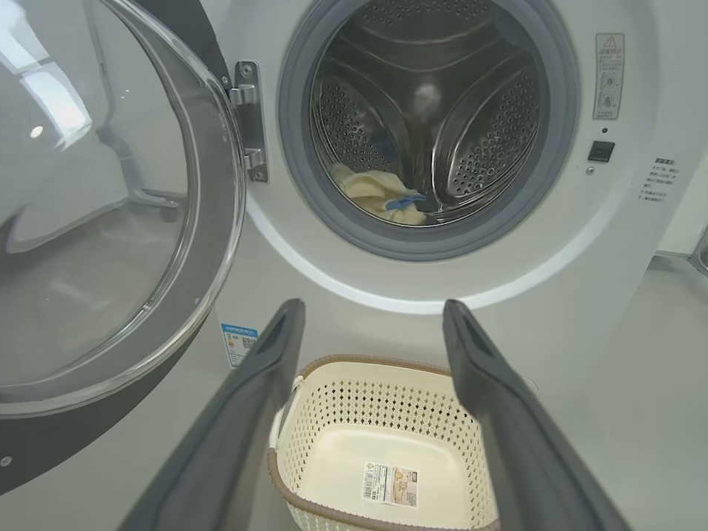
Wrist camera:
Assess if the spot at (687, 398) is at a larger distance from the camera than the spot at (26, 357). yes
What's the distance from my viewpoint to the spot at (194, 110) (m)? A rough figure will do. roughly 0.30 m
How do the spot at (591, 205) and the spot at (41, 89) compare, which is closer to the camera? the spot at (41, 89)
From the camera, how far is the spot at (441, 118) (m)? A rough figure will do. roughly 0.58 m
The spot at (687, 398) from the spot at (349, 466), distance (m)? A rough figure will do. roughly 0.66 m
